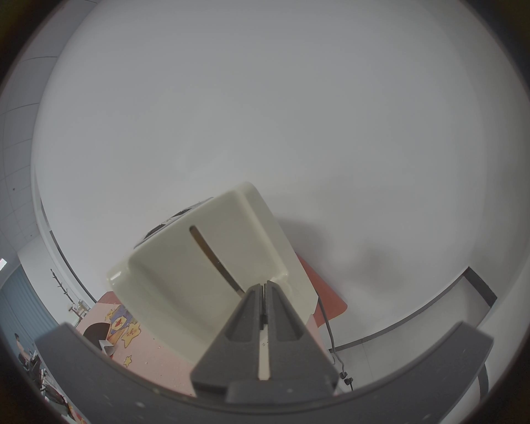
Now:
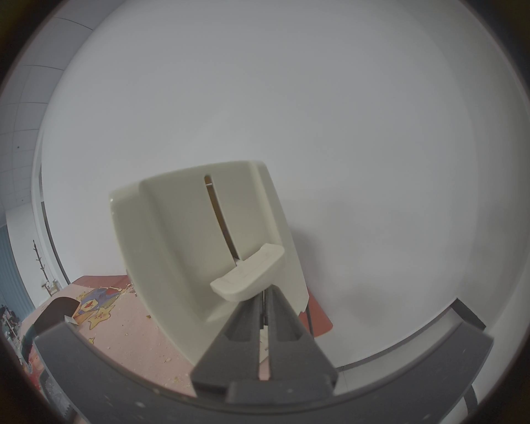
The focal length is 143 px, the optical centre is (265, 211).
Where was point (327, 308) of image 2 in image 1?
[339, 289]
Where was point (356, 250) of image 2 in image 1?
[362, 233]
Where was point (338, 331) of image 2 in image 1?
[353, 309]
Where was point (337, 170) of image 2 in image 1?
[335, 155]
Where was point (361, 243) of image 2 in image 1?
[367, 225]
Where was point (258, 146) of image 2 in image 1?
[246, 143]
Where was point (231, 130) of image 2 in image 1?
[213, 130]
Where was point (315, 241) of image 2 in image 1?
[320, 230]
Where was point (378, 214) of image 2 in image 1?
[383, 194]
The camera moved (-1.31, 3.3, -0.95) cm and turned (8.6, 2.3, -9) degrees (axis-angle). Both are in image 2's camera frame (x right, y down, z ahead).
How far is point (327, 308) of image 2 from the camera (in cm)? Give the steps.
Same point in image 1: (339, 289)
Lens distortion: too large to triangulate
Depth ≈ 30.8 cm
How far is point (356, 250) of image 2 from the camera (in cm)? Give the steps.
Same point in image 1: (362, 233)
Lens distortion: too large to triangulate
Depth ≈ 27.0 cm
